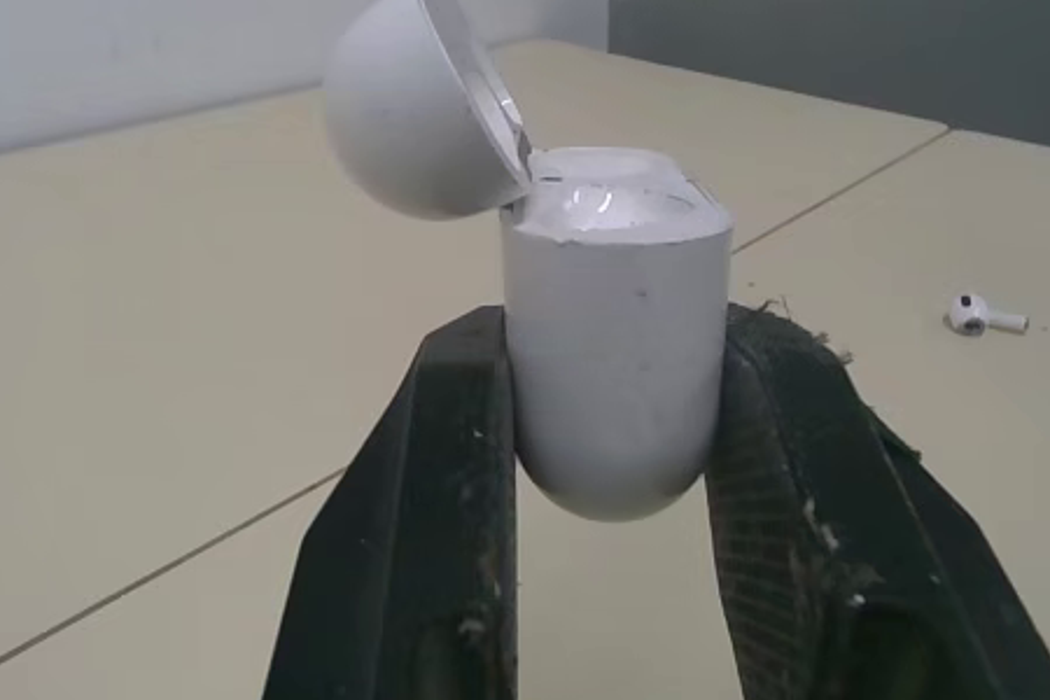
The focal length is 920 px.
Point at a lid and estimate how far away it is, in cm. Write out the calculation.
Location: (421, 113)
Opposite edges: (364, 13), (469, 214)
Span in pixels = √((469 - 364)² + (214 - 13)²) = 227 px
Physical span ≈ 1.9 cm
Depth = focal length × physical span / span in pixels = 920 × 1.9 / 227 = 7.7 cm
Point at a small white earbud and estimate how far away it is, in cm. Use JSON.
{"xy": [969, 316], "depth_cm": 34.7}
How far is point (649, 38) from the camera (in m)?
0.87
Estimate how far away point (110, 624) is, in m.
0.23
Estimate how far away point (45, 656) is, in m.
0.22
